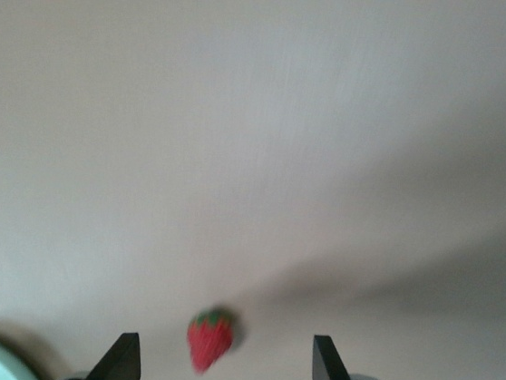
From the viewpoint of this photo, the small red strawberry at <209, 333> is 25 cm away.
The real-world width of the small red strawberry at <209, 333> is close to 4 cm.
